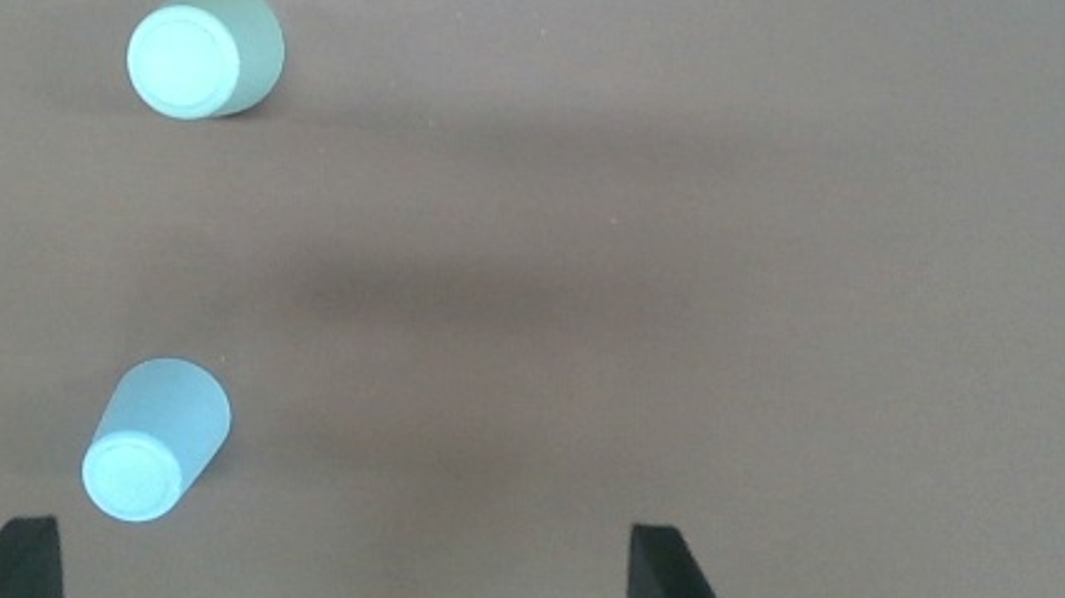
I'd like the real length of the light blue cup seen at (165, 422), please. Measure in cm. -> It comes to about 10.1 cm.
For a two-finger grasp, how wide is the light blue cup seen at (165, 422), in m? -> About 0.065 m across.
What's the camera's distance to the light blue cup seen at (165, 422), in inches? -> Roughly 21.3 in.
